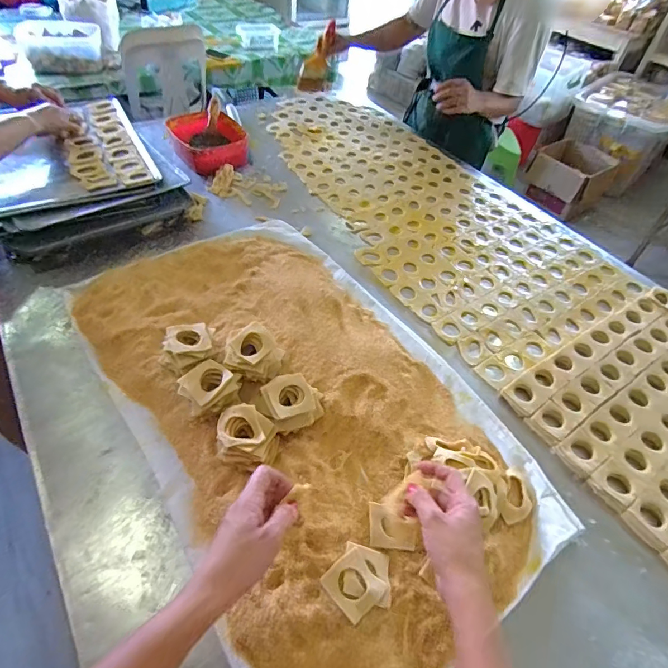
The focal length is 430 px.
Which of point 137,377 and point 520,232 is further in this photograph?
point 520,232

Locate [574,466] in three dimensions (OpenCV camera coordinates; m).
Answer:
(0.350, 0.193, 0.627)

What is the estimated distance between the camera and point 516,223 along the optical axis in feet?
3.525

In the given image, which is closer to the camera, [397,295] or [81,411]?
[81,411]

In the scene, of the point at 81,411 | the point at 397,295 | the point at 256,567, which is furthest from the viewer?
the point at 397,295

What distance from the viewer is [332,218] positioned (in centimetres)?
101.2

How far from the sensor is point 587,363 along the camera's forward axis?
2.478 feet

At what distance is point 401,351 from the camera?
2.413 ft

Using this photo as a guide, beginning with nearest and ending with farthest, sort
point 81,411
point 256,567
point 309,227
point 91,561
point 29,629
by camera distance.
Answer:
point 256,567 < point 91,561 < point 81,411 < point 309,227 < point 29,629

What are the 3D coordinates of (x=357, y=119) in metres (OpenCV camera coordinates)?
(0.077, -0.693, 1.391)

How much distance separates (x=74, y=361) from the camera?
691 mm

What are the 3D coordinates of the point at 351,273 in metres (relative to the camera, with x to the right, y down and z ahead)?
(0.036, -0.123, 0.880)

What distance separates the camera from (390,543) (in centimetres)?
51.8

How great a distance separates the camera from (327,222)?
39.37 inches

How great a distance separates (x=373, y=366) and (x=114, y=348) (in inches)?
16.37

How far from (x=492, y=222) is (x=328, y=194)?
41.0 cm

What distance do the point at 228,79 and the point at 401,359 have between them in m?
2.362

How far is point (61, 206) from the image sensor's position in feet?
2.833

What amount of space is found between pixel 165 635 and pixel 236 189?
94.1 centimetres

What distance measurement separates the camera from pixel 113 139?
1018 millimetres

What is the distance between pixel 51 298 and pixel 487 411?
77.2cm

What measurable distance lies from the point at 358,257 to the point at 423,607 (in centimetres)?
64.4

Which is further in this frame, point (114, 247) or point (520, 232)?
point (520, 232)
